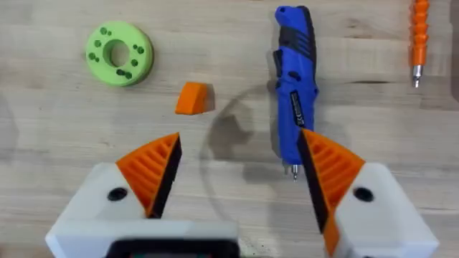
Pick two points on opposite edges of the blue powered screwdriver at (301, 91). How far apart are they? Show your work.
True span ~ 5.2 cm
Opposite edges: (276, 93), (317, 91)
Apparent span = sqrt((317 - 276)**2 + (93 - 91)**2) = 41 px
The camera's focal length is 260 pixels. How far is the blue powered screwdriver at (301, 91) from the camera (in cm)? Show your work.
Depth = focal length * true span / apparent span = 260 * 5.2 / 41 = 33.0 cm
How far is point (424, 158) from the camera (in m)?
0.36
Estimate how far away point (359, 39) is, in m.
0.36
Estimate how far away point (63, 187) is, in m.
0.40
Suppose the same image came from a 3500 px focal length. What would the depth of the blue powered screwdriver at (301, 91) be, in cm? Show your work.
Depth = focal length * true span / apparent span = 3500 * 5.2 / 41 = 443.9 cm
